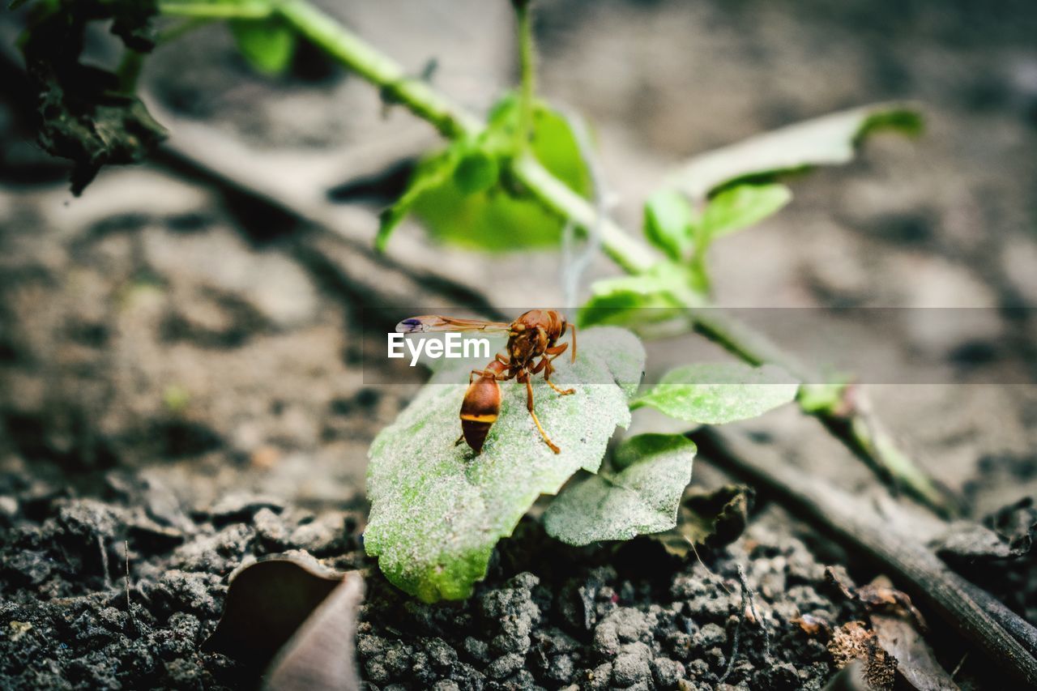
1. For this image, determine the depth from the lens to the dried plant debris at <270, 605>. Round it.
9 cm
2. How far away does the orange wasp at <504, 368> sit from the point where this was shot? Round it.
11 cm
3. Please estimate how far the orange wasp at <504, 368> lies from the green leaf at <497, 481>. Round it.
2 cm
